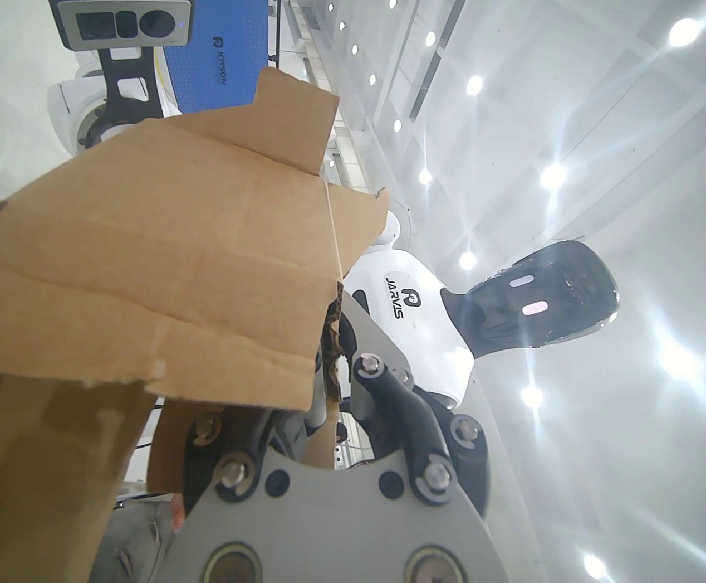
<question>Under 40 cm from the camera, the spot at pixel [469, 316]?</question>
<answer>nope</answer>
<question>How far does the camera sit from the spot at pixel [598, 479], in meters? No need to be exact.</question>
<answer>2.89 m</answer>
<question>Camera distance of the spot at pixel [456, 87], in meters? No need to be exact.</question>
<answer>4.28 m</answer>
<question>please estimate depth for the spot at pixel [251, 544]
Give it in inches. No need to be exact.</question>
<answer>2 in</answer>
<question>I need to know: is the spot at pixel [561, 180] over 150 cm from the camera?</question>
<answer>yep</answer>
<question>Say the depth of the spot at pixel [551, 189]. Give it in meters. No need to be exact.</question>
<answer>3.54 m</answer>
